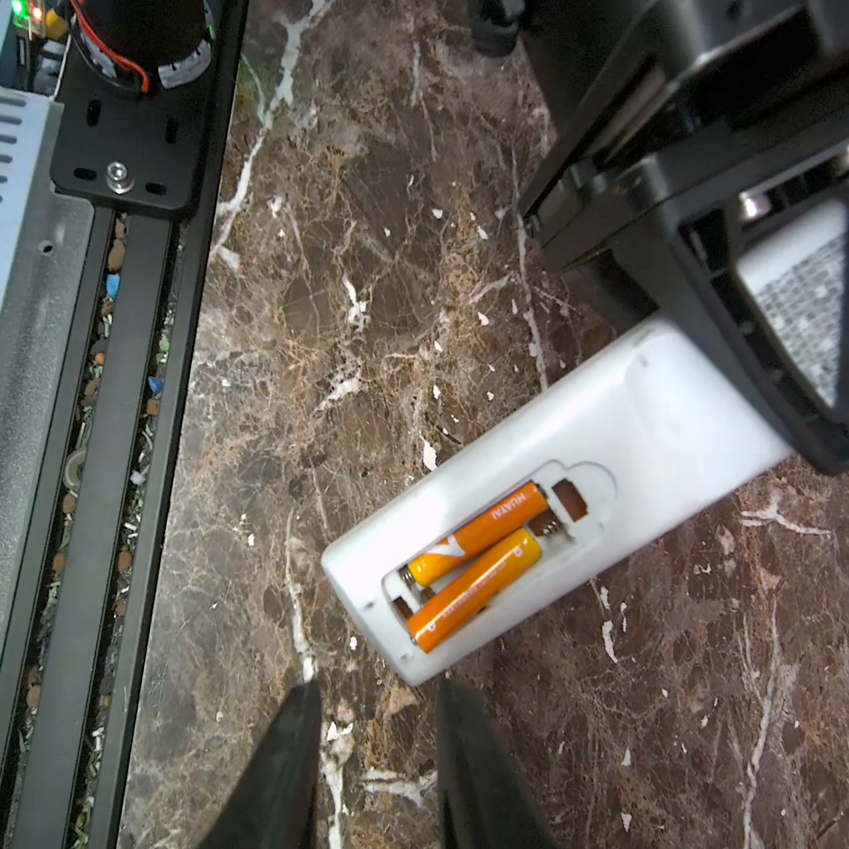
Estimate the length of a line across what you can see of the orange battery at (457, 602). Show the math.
Actual size ≈ 4.3 cm
Edge pixels: (415, 639), (534, 537)
Size in the image = √((534 − 415)² + (639 − 537)²) = 157 px
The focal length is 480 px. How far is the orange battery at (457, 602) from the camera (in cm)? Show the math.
Depth = focal length × actual size / size in the image = 480 × 4.3 / 157 = 13.1 cm
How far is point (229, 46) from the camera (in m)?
0.29
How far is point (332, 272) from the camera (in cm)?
27.8
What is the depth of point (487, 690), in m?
0.25
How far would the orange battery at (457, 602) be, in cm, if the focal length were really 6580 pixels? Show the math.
Depth = focal length × actual size / size in the image = 6580 × 4.3 / 157 = 180.2 cm
